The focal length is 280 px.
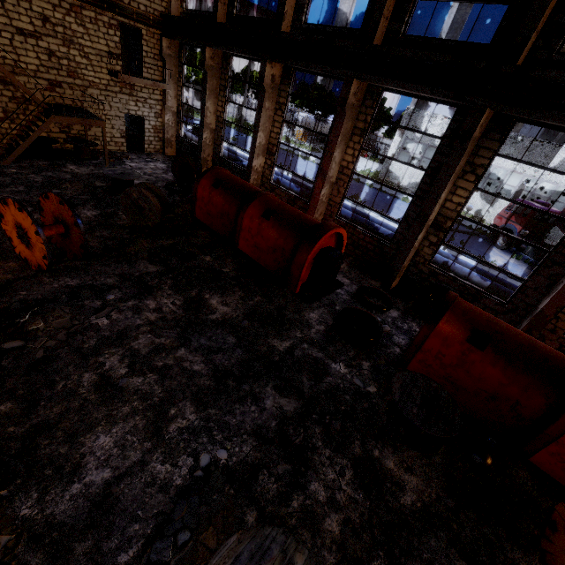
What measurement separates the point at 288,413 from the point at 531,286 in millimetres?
8924

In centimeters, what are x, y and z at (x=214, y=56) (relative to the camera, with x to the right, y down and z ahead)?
(-359, -1182, 1480)

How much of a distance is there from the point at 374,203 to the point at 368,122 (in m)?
14.6

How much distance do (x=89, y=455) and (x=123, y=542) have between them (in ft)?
4.65

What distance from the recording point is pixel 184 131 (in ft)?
79.8

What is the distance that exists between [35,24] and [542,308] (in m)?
23.4

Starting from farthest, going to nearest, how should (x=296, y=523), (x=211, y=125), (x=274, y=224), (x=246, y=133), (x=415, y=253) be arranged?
(x=246, y=133) → (x=211, y=125) → (x=415, y=253) → (x=274, y=224) → (x=296, y=523)

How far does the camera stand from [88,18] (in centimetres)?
1412

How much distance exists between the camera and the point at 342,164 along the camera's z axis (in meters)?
12.2

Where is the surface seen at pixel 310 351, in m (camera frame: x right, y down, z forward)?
(0.75, 1.87, 7.63)

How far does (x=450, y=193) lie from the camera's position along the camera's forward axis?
9.89m

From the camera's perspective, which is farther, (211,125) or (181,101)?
(181,101)

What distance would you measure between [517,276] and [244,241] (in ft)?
30.8

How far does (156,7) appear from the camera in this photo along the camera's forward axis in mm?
15742

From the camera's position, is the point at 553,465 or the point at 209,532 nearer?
the point at 209,532

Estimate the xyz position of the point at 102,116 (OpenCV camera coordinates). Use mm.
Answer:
(-10553, -9723, 16594)

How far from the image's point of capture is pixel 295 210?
10.1 meters

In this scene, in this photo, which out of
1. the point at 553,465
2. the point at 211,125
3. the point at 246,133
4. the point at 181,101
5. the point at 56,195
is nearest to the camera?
the point at 553,465

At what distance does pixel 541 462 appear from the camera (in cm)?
618

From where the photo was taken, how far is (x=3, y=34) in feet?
41.0

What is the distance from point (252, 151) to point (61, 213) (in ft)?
31.0

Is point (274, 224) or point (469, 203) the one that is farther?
point (469, 203)

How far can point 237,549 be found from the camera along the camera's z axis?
3510mm
